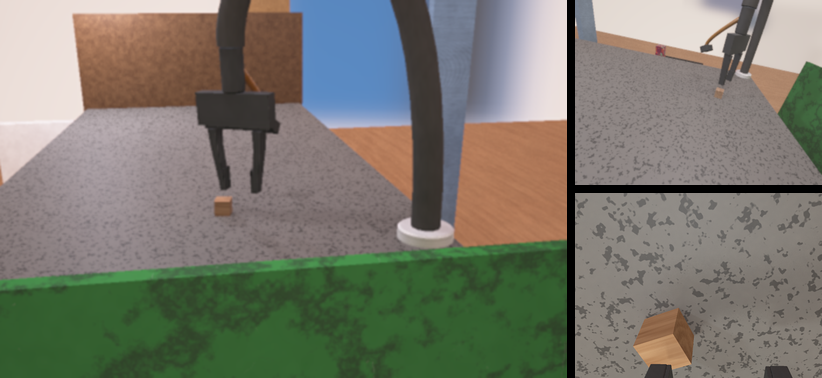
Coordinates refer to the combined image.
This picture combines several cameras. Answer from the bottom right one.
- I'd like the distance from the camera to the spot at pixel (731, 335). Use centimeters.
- 17.4cm.
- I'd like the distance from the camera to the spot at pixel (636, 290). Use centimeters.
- 15.7cm.
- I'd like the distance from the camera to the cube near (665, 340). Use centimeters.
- 14.1cm.
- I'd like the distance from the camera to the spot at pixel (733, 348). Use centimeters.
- 18.0cm.
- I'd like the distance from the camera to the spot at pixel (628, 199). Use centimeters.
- 12.8cm.
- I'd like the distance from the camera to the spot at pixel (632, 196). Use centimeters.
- 12.8cm.
